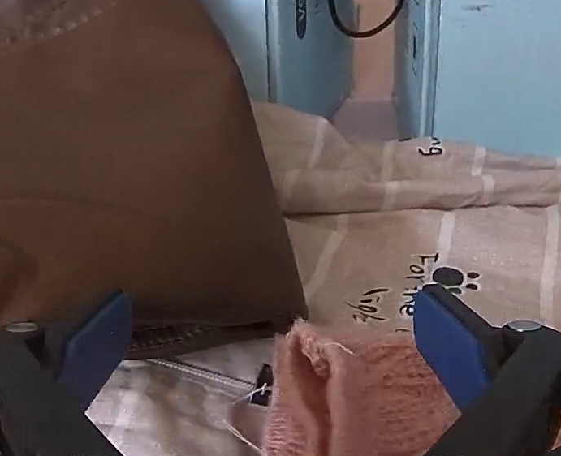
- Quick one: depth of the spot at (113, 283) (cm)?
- Roughly 17.2 centimetres
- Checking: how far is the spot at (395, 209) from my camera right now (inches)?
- Roughly 10.8 inches
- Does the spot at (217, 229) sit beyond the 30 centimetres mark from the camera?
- No
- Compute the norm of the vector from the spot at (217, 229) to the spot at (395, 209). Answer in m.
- Roughly 0.107 metres
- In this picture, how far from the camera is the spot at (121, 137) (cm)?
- Roughly 22.0 centimetres
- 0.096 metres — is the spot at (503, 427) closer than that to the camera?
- Yes
